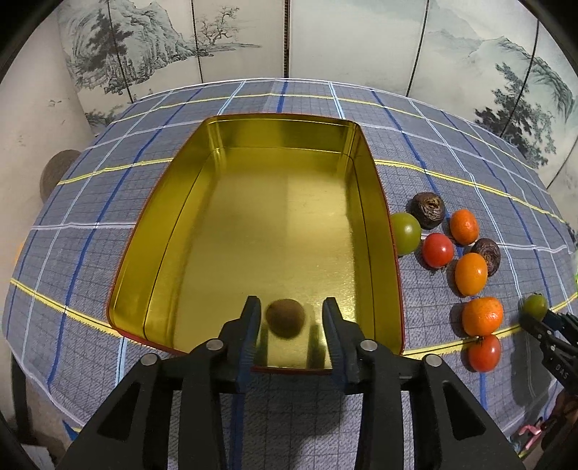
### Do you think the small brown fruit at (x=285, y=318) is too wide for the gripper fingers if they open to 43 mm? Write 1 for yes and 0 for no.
0

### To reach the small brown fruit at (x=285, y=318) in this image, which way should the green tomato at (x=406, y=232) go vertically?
Down

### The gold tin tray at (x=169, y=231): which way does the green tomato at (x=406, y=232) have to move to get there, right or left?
Left

